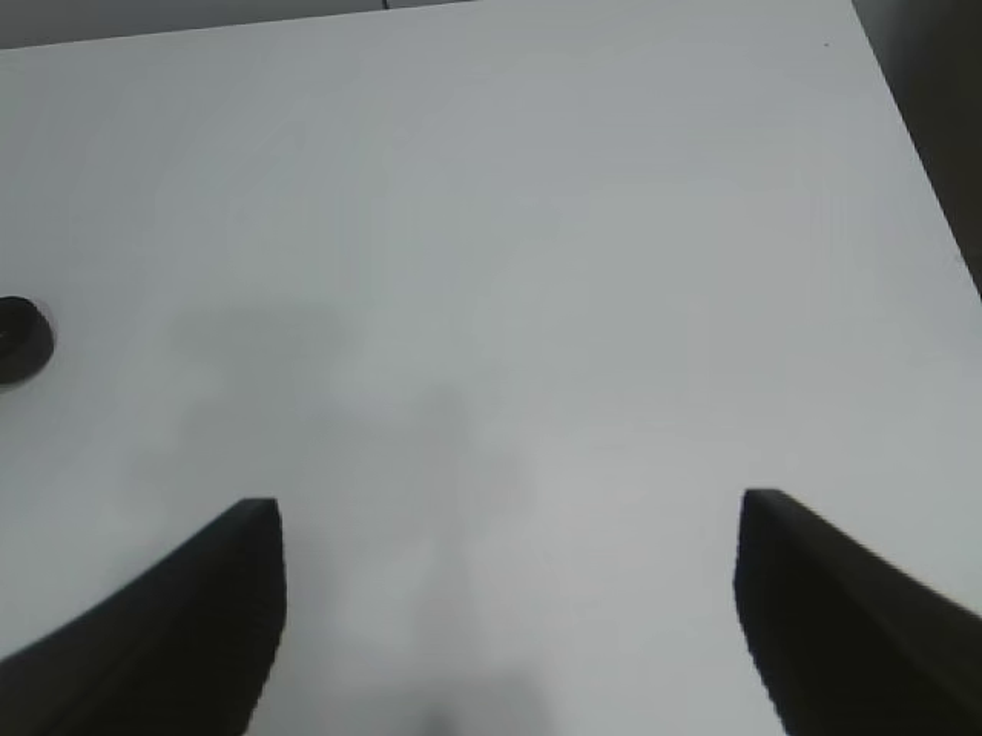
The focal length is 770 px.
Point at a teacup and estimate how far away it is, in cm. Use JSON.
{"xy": [17, 338], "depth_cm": 42.9}
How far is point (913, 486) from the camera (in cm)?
37.4
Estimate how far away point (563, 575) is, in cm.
36.0
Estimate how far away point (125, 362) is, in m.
0.439
